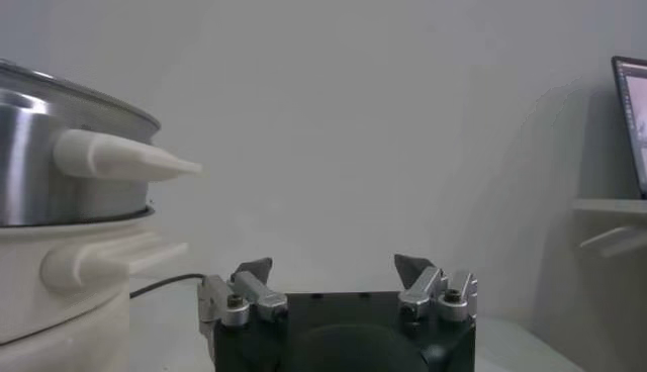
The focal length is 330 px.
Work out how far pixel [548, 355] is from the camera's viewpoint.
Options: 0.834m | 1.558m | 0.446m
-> 0.446m
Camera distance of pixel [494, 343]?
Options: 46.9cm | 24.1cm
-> 46.9cm
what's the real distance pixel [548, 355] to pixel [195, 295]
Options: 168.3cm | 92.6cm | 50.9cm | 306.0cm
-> 50.9cm
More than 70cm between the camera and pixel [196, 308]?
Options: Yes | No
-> No
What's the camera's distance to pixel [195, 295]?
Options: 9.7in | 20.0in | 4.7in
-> 20.0in
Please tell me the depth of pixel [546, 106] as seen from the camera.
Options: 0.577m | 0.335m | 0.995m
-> 0.577m
